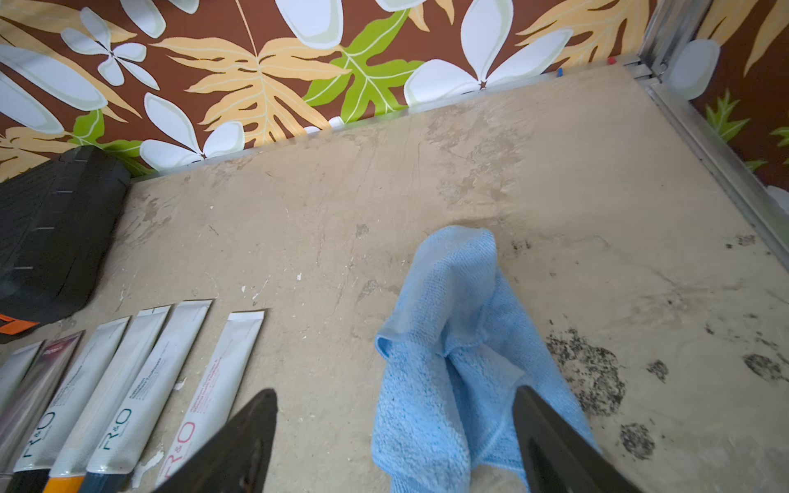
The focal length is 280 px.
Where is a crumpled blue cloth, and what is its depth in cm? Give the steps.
Pixel: (453, 342)
Endpoints: (375, 415), (537, 332)
Span in pixels = √((537 - 375)² + (415 - 332)²) = 182 px
Physical span ≈ 13.5 cm
Depth = focal length × physical span / span in pixels = 280 × 13.5 / 182 = 20.8 cm
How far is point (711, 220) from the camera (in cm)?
23.6
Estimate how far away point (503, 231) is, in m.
0.278
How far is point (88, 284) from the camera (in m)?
0.380
